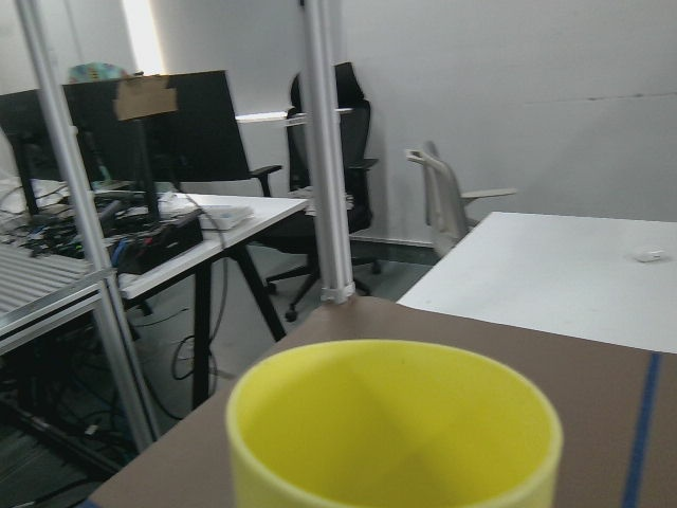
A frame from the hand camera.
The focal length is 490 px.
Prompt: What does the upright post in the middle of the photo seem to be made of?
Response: It seems to be made of metal.

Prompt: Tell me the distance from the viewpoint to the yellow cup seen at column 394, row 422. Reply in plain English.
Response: The yellow cup seen at column 394, row 422 sits about 14.4 centimeters away.

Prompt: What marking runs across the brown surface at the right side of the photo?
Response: A straight blue stripe runs across it.

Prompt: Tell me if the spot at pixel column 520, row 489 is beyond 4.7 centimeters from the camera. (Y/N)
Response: Y

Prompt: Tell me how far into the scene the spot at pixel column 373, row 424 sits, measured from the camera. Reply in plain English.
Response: Around 14.6 centimeters.

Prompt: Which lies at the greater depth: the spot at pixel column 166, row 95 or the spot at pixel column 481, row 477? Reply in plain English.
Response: Farther: the spot at pixel column 166, row 95

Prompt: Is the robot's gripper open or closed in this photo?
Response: No gripper is clearly visible

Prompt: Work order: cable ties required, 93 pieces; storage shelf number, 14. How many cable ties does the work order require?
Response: The work order requires 93 pieces.

